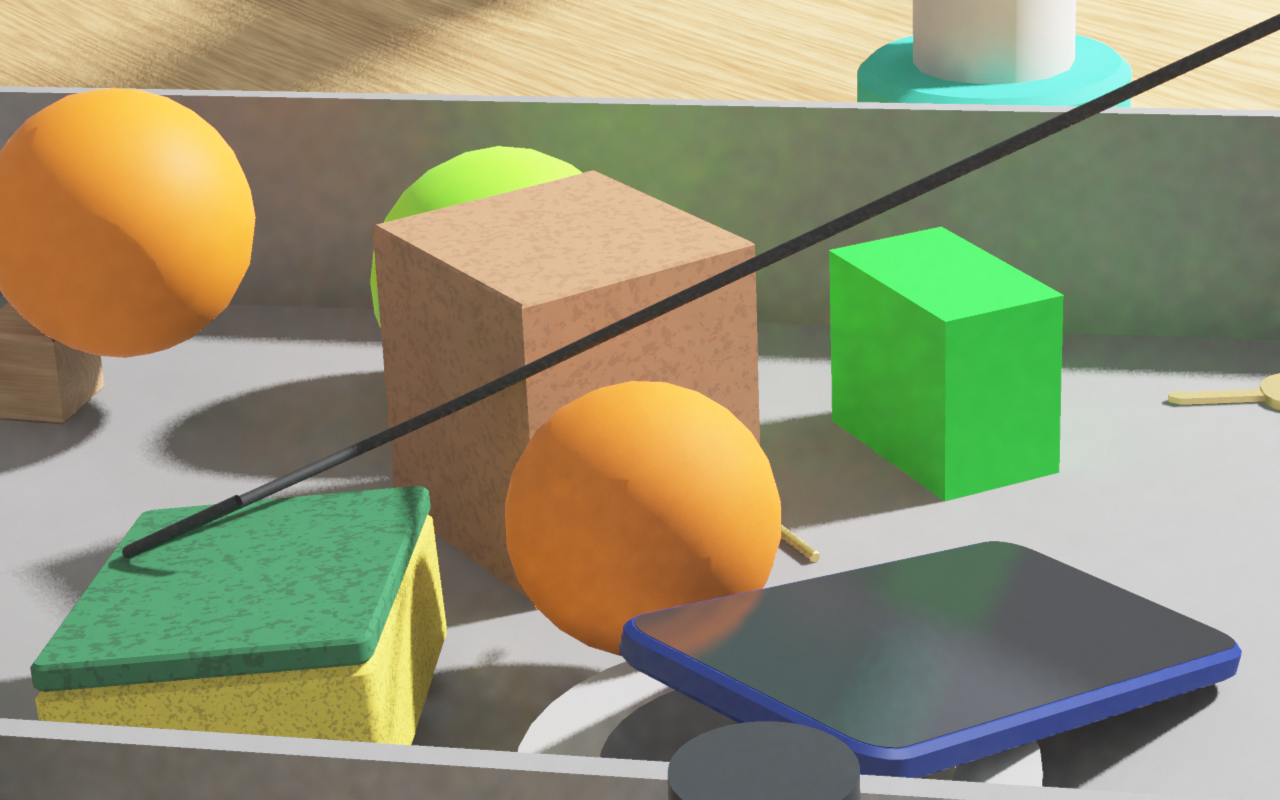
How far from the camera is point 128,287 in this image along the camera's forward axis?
0.783m

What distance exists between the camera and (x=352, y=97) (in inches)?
34.65

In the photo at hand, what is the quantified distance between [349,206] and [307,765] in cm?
41.1

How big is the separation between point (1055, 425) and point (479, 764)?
307mm

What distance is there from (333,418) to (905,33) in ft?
1.471

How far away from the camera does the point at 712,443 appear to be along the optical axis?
62.8 centimetres

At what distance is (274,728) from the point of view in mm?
577

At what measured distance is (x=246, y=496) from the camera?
0.664 m

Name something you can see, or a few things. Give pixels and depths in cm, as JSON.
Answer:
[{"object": "block", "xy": [946, 362], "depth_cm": 74.1}]

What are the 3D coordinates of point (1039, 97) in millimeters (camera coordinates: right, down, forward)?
(142, -108, 984)

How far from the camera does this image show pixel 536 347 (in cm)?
68.2

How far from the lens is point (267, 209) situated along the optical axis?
900 millimetres

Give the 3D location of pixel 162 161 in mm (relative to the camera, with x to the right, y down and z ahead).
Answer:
(-135, -67, 782)

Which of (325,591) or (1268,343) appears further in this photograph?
(1268,343)

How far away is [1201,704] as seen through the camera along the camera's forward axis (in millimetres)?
651

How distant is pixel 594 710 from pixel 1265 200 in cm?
32.6

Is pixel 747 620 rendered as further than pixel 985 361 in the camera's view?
No

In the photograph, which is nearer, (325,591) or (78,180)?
(325,591)
